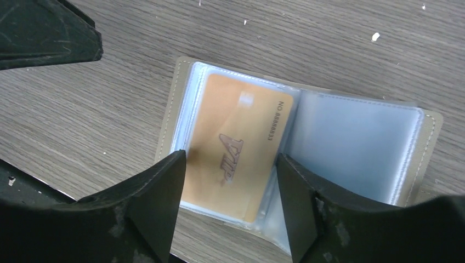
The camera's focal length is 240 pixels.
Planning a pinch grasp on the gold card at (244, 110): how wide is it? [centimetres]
About 5.4 centimetres.
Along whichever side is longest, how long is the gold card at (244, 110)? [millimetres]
My estimate is 84 millimetres.
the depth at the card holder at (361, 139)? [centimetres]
It's roughly 11.5 centimetres from the lens.
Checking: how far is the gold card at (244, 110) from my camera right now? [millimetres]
Close to 146 millimetres.
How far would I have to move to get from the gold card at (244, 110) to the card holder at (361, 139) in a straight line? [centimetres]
approx 6.5 centimetres
